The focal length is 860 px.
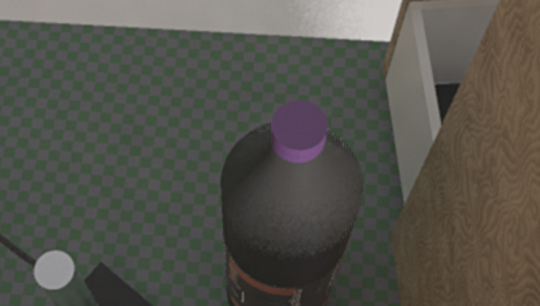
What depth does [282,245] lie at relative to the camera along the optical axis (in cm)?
51.3

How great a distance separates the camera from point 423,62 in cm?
69.0

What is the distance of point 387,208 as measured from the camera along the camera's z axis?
0.779 metres

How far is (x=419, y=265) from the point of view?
66.4 centimetres

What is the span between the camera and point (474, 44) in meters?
0.768

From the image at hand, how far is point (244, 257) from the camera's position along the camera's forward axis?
56.1cm

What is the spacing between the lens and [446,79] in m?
0.820

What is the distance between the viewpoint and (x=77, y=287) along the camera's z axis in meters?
0.515

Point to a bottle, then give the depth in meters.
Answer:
[286,220], 0.501 meters
